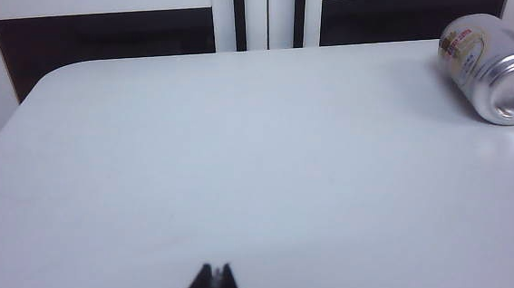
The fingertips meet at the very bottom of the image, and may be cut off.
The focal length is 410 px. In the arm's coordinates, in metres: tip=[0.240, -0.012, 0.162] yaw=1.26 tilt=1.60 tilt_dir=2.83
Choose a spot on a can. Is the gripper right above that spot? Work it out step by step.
Can: pixel (493, 71)
Where the gripper would land: below the image
Gap right in the image: about 0.191 m
Gap up in the image: about 0.238 m
Image right, in the arm's axes = (cos(yaw), sin(yaw)) = (cos(1.26), sin(1.26)) = (0.306, 0.952)
Image up, in the arm's axes = (-sin(yaw), cos(yaw)) = (-0.952, 0.306)
Move = gap right * image right + gap up * image up = 0.191 * (0.306, 0.952) + 0.238 * (-0.952, 0.306) = (-0.168, 0.255) m
Target = tip + move = (0.240, -0.012) + (-0.168, 0.255) = (0.072, 0.243) m
Distance to move = sqrt((-0.168)^2 + 0.255^2) = 0.305 m
Lined up (within 0.02 m)? 0.305 >= 0.02, so no
